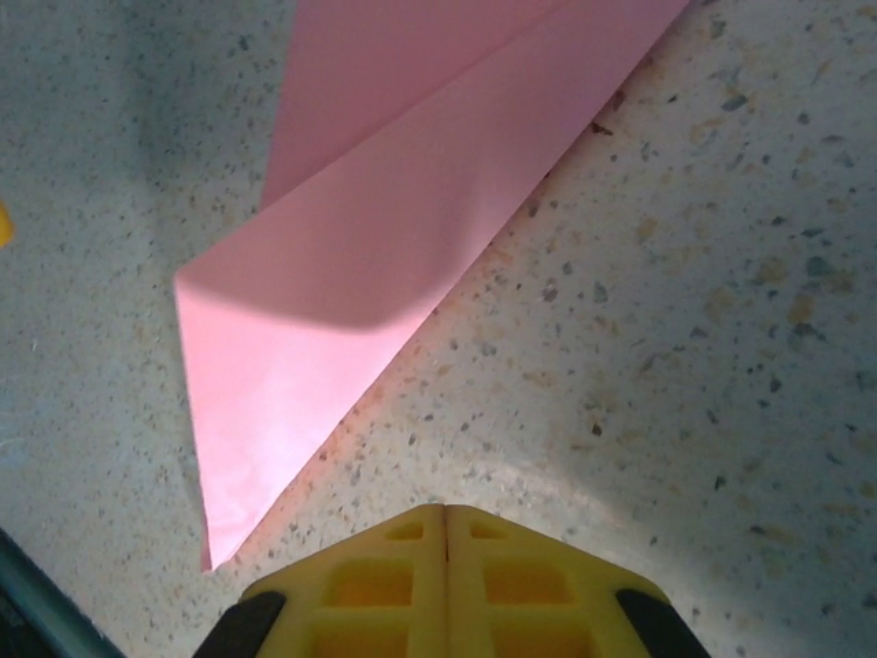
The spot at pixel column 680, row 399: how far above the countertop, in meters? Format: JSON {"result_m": 0.000}
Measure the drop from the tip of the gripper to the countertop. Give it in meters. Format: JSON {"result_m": 0.025}
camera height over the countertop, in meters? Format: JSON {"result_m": 0.096}
